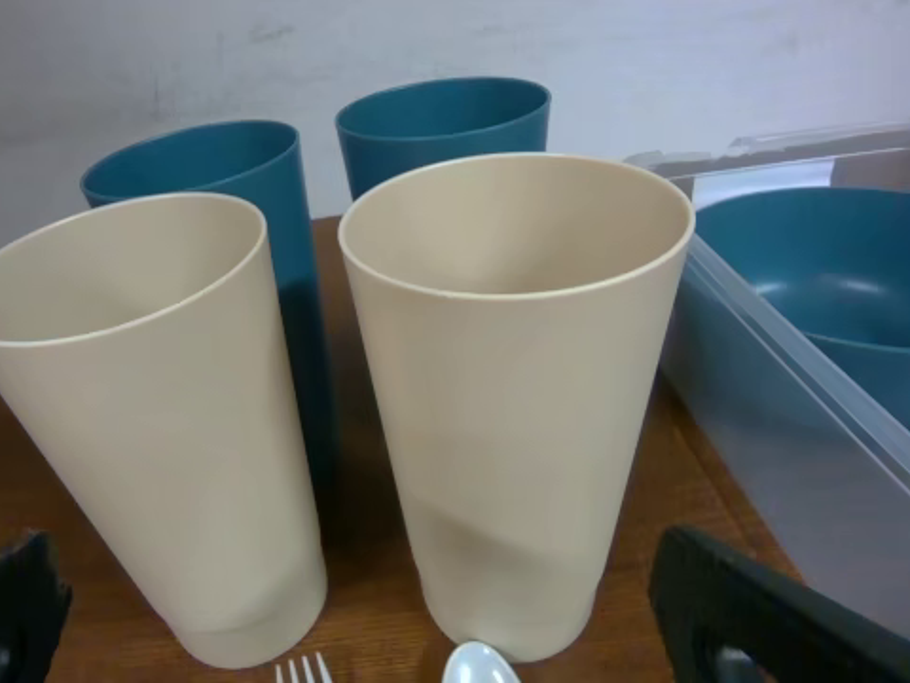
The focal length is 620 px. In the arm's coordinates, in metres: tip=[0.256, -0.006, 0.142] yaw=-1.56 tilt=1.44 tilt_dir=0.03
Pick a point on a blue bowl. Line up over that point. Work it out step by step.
Blue bowl: pixel (867, 285)
Where the gripper would land: below the picture
Error right in the picture ≈ 0.288 m
Error up in the picture ≈ 0.264 m
Picture right, in the arm's axes = (cos(yaw), sin(yaw)) = (cos(-1.56), sin(-1.56)) = (0.011, -1.000)
Picture up, in the arm's axes = (-sin(yaw), cos(yaw)) = (1.000, 0.011)
Move = error right * picture right + error up * picture up = 0.288 * (0.011, -1.000) + 0.264 * (1.000, 0.011) = (0.267, -0.285) m
Goal = tip + move = (0.256, -0.006) + (0.267, -0.285) = (0.523, -0.291) m
Distance to move = sqrt(0.267^2 + (-0.285)^2) = 0.391 m
Lined up before moving (within 0.02 m)? 0.391 >= 0.02, so no
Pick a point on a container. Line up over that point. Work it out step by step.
Container: pixel (818, 456)
Where the gripper would land: below the picture
Error right in the picture ≈ 0.141 m
Error up in the picture ≈ 0.086 m
Picture right, in the arm's axes = (cos(yaw), sin(yaw)) = (cos(-1.56), sin(-1.56)) = (0.011, -1.000)
Picture up, in the arm's axes = (-sin(yaw), cos(yaw)) = (1.000, 0.011)
Move = error right * picture right + error up * picture up = 0.141 * (0.011, -1.000) + 0.086 * (1.000, 0.011) = (0.088, -0.140) m
Goal = tip + move = (0.256, -0.006) + (0.088, -0.140) = (0.344, -0.146) m
Distance to move = sqrt(0.088^2 + (-0.140)^2) = 0.165 m
Lined up before moving (within 0.02 m)? 0.165 >= 0.02, so no
